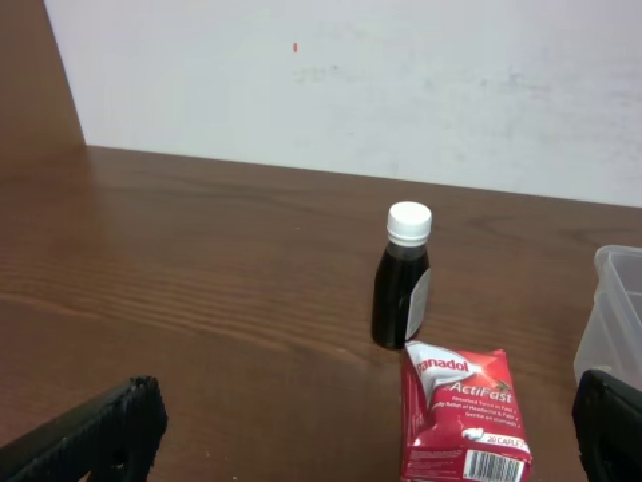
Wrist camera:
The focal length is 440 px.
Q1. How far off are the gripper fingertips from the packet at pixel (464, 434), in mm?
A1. Around 170 mm to the packet at pixel (464, 434).

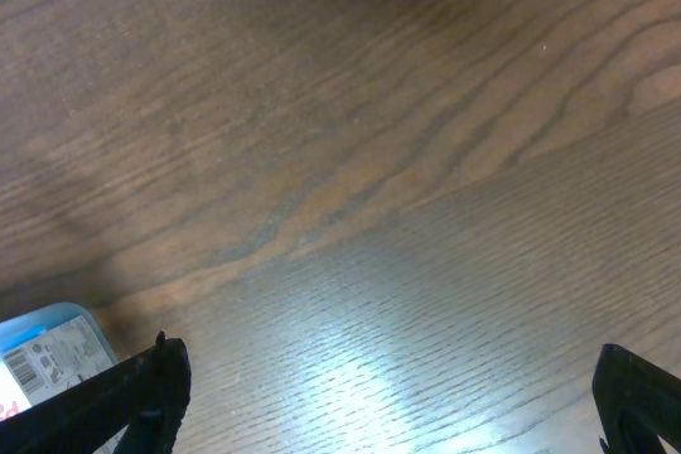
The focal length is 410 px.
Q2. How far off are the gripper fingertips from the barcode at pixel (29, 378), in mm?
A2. Around 221 mm to the barcode at pixel (29, 378).

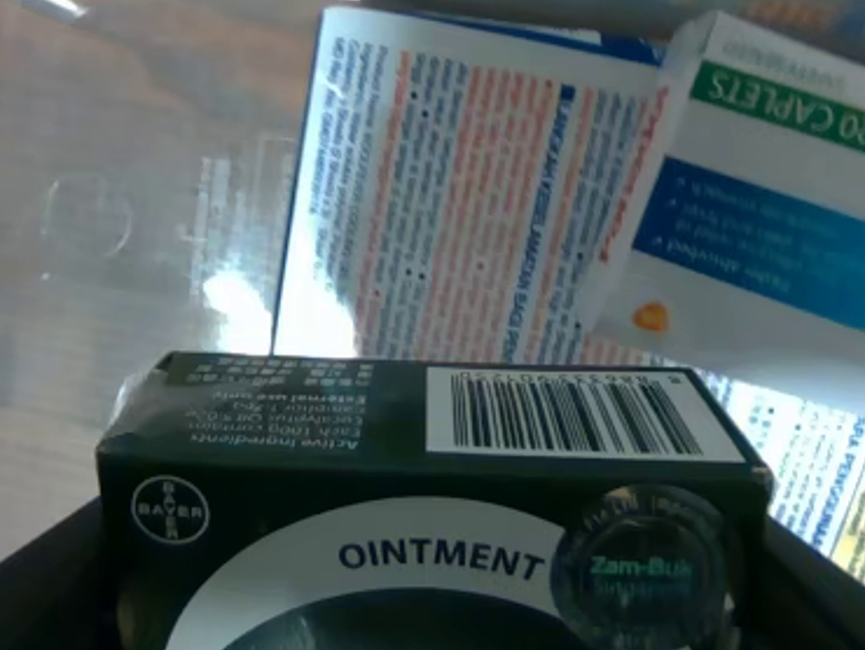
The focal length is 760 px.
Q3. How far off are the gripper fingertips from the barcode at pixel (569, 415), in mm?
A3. Around 28 mm to the barcode at pixel (569, 415).

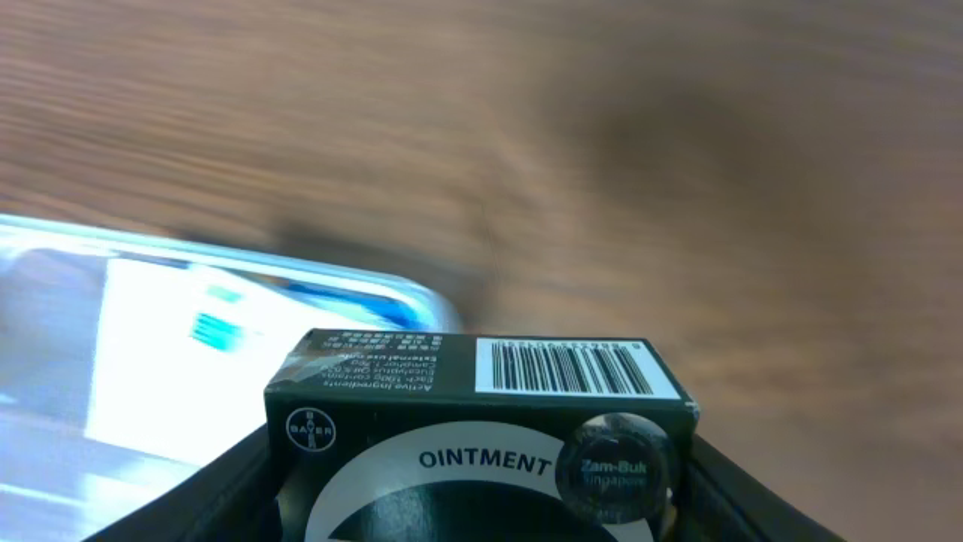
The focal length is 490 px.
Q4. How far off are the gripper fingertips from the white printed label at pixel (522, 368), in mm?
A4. Around 26 mm to the white printed label at pixel (522, 368).

